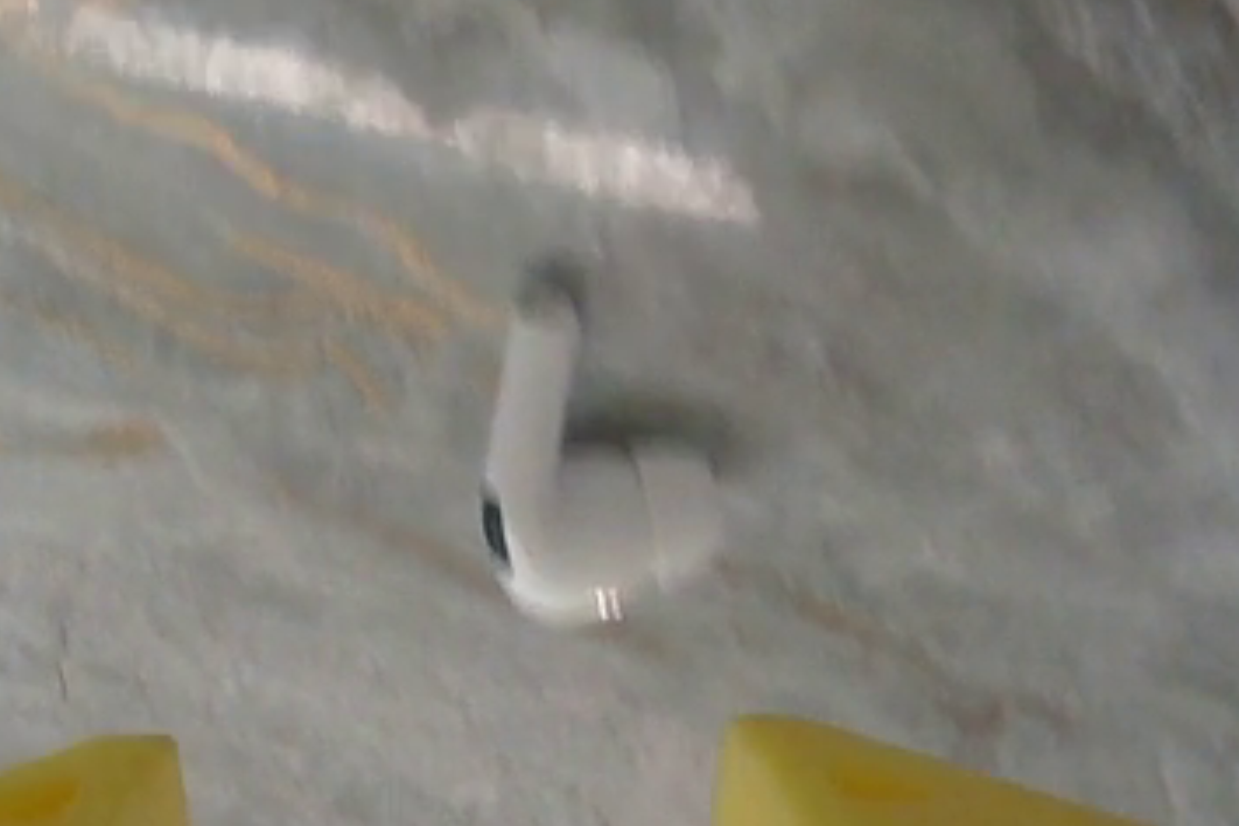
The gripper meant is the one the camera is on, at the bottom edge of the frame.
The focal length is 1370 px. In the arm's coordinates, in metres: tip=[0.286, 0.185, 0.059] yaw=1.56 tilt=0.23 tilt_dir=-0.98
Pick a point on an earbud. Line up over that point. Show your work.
Earbud: at (596, 526)
Where the gripper would land: (538, 388)
Error right in the picture ≈ 0.006 m
Error up in the picture ≈ -0.015 m
Picture right, in the arm's axes = (cos(yaw), sin(yaw)) = (cos(1.56), sin(1.56)) = (0.011, 1.000)
Picture up, in the arm's axes = (-sin(yaw), cos(yaw)) = (-1.000, 0.011)
Move = error right * picture right + error up * picture up = 0.006 * (0.011, 1.000) + (-0.015) * (-1.000, 0.011) = (0.015, 0.006) m
Target = tip + move = (0.286, 0.185) + (0.015, 0.006) = (0.301, 0.191) m
Length of the move = sqrt(0.015^2 + 0.006^2) = 0.016 m
Lined up before the move (within 0.02 m)? 0.016 < 0.02, so yes
